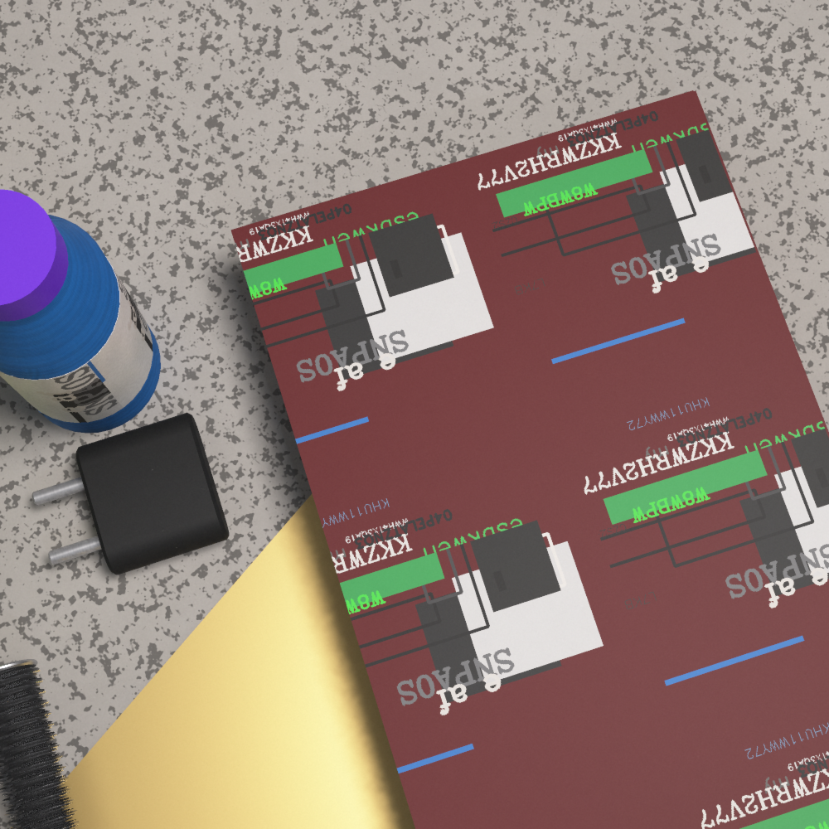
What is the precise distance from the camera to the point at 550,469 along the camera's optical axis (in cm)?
44.2

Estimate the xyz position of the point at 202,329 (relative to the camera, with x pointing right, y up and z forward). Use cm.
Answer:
(-6.7, 2.7, 48.7)

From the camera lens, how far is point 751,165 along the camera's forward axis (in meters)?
0.50

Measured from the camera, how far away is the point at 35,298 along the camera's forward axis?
0.38 meters

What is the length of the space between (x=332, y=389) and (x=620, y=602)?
103 mm

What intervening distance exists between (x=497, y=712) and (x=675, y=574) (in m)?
0.06

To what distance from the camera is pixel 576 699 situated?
427 mm

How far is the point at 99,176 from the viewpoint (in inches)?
19.66

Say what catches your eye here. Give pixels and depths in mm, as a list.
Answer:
- charger [144,496]: 459 mm

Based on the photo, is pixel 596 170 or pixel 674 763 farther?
pixel 596 170

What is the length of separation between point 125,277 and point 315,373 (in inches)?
3.25

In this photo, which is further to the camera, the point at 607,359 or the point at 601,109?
the point at 601,109

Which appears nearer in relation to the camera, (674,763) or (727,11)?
(674,763)

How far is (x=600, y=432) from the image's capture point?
0.44 m

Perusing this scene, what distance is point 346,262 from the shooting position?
1.498 ft

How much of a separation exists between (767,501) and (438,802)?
12.6 centimetres

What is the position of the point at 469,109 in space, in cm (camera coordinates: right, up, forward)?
(1.8, 10.0, 50.4)

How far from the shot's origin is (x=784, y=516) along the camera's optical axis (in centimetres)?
43.9
